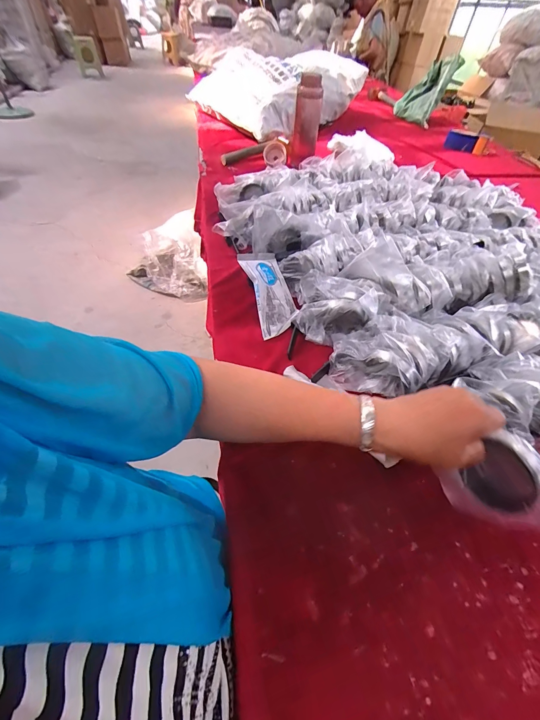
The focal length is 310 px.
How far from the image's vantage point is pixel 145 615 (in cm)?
18.6

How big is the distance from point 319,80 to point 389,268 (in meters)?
0.726

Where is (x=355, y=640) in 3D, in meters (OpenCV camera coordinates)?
(0.076, 0.250, 0.274)

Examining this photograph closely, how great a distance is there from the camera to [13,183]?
2068mm

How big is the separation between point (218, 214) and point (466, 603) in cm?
81.1

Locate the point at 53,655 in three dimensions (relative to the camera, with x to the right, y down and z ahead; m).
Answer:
(-0.105, 0.144, 0.150)

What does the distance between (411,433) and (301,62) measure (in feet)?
4.951

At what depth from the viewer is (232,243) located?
68.2 cm

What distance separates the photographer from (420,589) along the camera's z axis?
11.87 inches

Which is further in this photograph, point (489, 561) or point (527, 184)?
point (527, 184)

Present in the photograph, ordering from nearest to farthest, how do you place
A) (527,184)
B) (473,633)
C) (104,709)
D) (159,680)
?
1. (104,709)
2. (159,680)
3. (473,633)
4. (527,184)

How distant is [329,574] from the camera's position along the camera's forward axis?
0.997 ft

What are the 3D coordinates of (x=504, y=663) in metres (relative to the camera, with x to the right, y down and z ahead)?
(0.206, 0.266, 0.270)

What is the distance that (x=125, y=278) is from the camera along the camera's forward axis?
5.798ft

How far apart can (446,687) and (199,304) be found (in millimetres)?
1567

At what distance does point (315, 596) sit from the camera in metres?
0.292

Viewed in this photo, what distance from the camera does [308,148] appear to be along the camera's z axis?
1.036 m

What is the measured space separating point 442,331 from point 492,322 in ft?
0.293

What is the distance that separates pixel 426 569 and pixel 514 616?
0.081 m

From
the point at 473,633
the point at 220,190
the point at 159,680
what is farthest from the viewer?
the point at 220,190

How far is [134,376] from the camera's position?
242 millimetres

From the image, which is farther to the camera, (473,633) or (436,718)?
(473,633)

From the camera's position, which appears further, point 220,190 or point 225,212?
point 220,190
